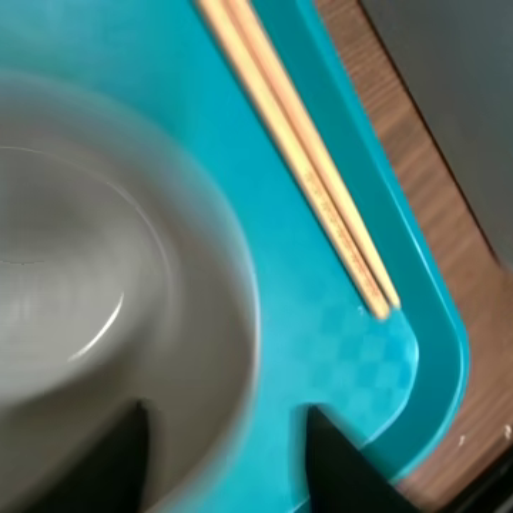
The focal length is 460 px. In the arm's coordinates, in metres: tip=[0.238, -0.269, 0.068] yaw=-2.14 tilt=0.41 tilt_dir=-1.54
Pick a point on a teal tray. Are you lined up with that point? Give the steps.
Teal tray: at (133, 49)
Where the gripper would land: (155, 310)
Error right in the picture ≈ -0.005 m
Error up in the picture ≈ 0.085 m
Picture right, in the arm's axes = (cos(yaw), sin(yaw)) = (cos(-2.14), sin(-2.14)) = (-0.539, -0.842)
Picture up, in the arm's axes = (-sin(yaw), cos(yaw)) = (0.842, -0.539)
Move = error right · picture right + error up · picture up = -0.005 · (-0.539, -0.842) + 0.085 · (0.842, -0.539) = (0.074, -0.042) m
New position = tip + move = (0.238, -0.269) + (0.074, -0.042) = (0.312, -0.311) m
Length of the move = √(0.074² + (-0.042)²) = 0.085 m
Lined up (within 0.02 m)? 0.085 ≥ 0.02, so no
